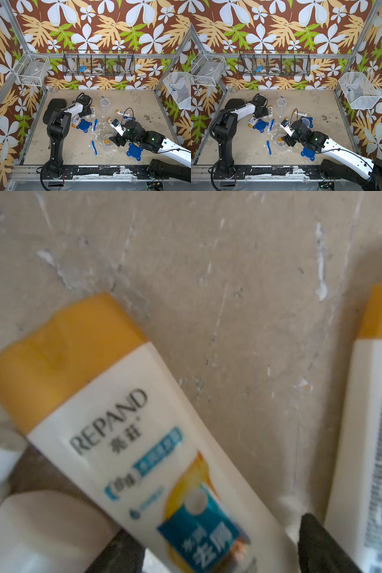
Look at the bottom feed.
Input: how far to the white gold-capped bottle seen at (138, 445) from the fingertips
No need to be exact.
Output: Close to 5 cm.
